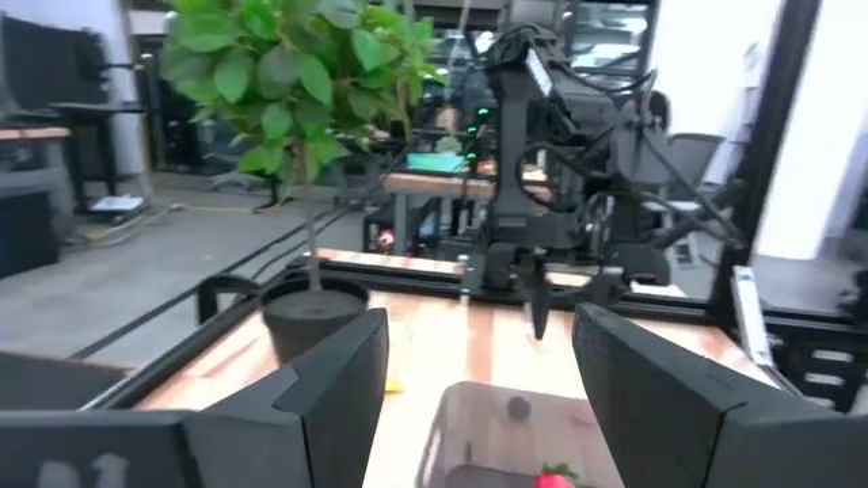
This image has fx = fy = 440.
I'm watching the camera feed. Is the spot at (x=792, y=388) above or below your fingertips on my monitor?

below

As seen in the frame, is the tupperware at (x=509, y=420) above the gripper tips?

no

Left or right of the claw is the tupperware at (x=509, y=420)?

right

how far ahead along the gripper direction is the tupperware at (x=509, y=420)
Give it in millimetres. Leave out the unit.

216

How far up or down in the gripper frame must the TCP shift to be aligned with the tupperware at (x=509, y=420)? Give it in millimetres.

220 down

